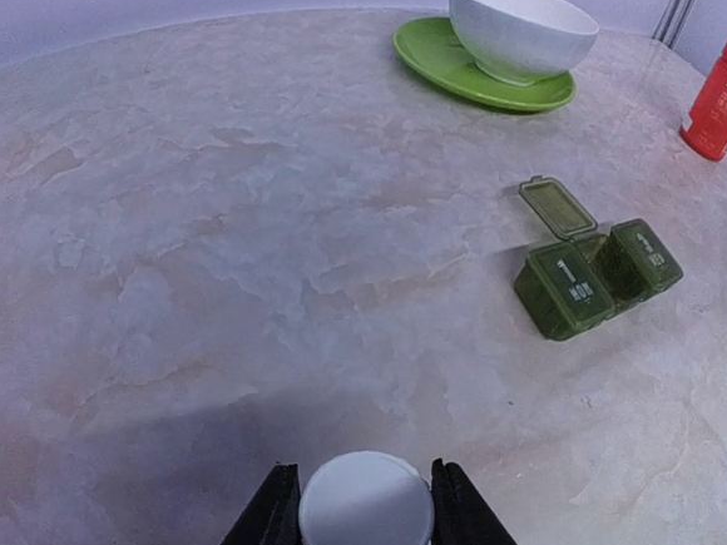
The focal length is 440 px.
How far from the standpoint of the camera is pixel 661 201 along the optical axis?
25.7 centimetres

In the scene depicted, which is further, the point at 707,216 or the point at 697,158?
the point at 697,158

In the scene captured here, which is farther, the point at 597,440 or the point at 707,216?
the point at 707,216

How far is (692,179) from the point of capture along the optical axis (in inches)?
11.18

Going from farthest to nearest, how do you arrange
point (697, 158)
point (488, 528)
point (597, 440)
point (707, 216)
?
point (697, 158) > point (707, 216) > point (597, 440) > point (488, 528)

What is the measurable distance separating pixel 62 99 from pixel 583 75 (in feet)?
1.492

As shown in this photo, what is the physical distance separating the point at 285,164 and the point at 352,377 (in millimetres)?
124

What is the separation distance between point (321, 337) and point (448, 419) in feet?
0.190

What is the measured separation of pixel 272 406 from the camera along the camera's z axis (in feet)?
0.501

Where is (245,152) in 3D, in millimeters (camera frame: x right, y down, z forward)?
(-66, -67, 234)

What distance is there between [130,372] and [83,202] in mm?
107

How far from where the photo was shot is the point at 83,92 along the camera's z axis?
0.265 metres

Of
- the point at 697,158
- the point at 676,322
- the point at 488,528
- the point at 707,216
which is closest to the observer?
the point at 488,528

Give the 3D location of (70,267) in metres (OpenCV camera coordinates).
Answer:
(-0.137, -0.002, 0.176)

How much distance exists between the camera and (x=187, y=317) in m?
0.170

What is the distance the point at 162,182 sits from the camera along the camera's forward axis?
0.214 meters

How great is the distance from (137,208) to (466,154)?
0.615 ft

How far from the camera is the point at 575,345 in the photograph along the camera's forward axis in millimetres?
181

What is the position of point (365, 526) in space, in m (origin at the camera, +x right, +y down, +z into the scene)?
(0.000, 0.051, 0.079)

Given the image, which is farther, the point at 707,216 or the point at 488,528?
the point at 707,216

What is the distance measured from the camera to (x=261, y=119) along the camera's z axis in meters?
0.254

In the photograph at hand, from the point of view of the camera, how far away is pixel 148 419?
14.3cm

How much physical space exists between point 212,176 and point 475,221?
0.456 ft
